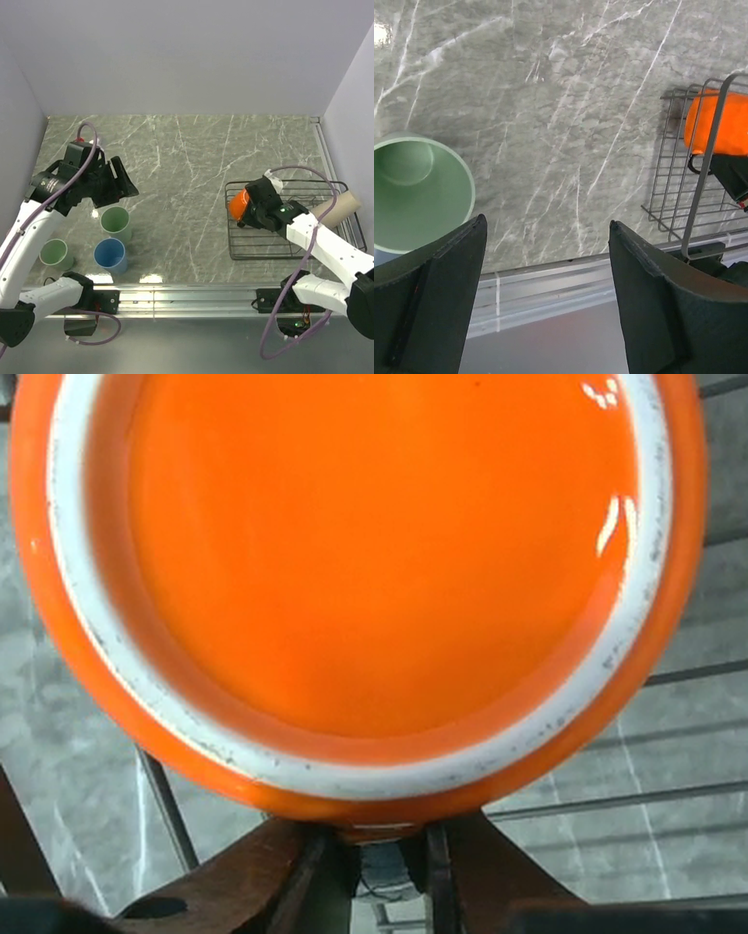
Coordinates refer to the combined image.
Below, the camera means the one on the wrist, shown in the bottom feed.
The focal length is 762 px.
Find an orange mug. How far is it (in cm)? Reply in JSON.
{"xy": [354, 508], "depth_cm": 9.0}
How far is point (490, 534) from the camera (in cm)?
9.0
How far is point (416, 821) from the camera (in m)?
0.10
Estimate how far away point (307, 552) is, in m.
0.09
